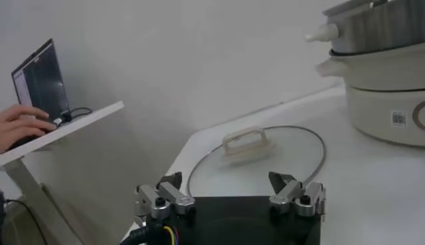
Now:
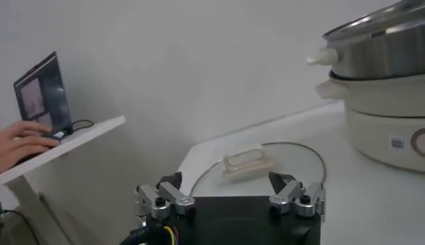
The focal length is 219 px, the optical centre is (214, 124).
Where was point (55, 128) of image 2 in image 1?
[53, 114]
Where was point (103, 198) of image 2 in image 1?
[104, 187]
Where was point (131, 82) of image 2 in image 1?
[129, 69]
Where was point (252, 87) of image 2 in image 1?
[251, 73]
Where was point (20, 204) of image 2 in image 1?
[22, 194]
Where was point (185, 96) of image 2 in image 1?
[184, 83]
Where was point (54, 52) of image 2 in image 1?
[51, 39]
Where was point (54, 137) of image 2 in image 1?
[52, 122]
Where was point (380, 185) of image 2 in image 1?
[380, 162]
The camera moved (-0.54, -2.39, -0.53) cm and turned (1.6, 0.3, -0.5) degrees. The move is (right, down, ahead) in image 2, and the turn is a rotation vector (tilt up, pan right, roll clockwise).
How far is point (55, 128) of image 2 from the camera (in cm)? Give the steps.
In image 1: (53, 114)
Lens distortion: small
Without the rotation = (53, 114) rotated by (-1.6, -0.3, 0.5) degrees = (51, 119)
Shift in y = 119 − 128 = -9 px, too small to triangulate
Estimated depth ≈ 70.0 cm
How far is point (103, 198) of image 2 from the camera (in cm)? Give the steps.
In image 1: (104, 187)
Lens distortion: small
Without the rotation = (104, 187) rotated by (-1.6, -0.3, 0.5) degrees = (101, 193)
Shift in y = 193 − 198 = -5 px, too small to triangulate
Estimated depth ≈ 101.8 cm
